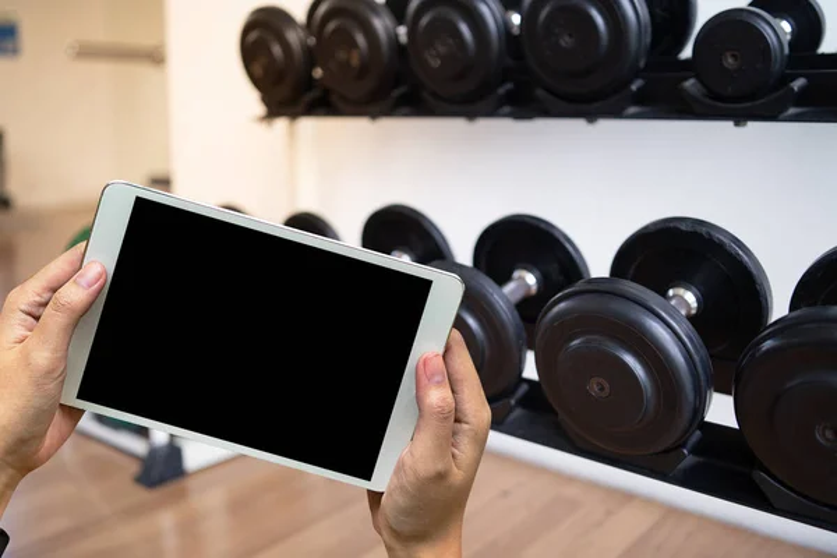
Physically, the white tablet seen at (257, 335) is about 0.204m in length.
